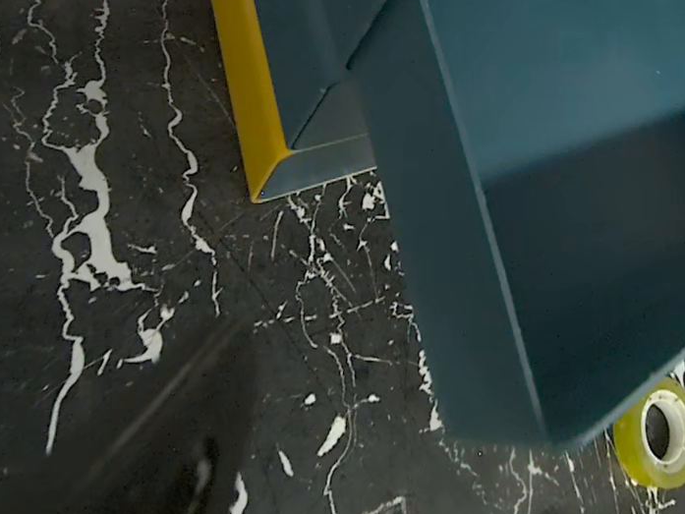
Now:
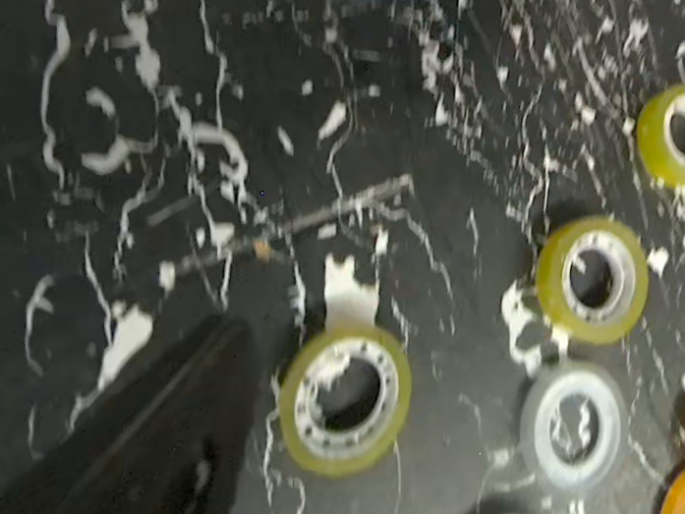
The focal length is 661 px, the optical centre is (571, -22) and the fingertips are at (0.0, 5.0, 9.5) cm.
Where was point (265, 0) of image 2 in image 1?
[277, 303]
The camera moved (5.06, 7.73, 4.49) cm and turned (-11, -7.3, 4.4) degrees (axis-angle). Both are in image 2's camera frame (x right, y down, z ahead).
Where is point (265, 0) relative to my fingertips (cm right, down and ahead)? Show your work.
In image 1: (277, 303)
Lens distortion: small, but non-square pixels can throw off triangulation
Depth by eye ≈ 29.5 cm
Right of the camera = (x − centre x) × depth / focal length = (265 − 571) × 29.5 / 661 = -13.7 cm
Down from the camera = (y − centre y) × depth / focal length = (0 − (-22)) × 29.5 / 661 = 1.0 cm
Offset = (right, down, depth) − fingertips = (-13.7, 1.0, 29.5) − (0.0, 5.0, 9.5) = (-13.7, -4.0, 20.0) cm
If I closed now, would that point be between the fingertips? no
